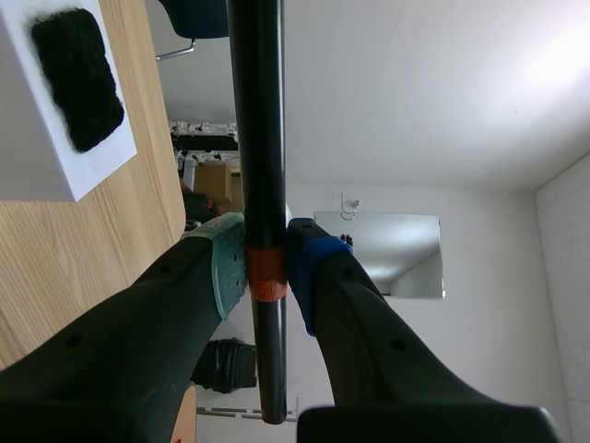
Q: what is the distance from camera to the surface at column 513, row 312 minus the distance to the surface at column 384, row 15
A: It's 1.29 meters farther away.
Q: What's the camera-distance offset of the surface at column 556, row 197 beyond the surface at column 361, row 28?
A: by 1.09 meters
Q: Can you see whether the surface at column 293, row 394 or the surface at column 30, row 317 is farther from the camera?
A: The surface at column 293, row 394 is the farther one.
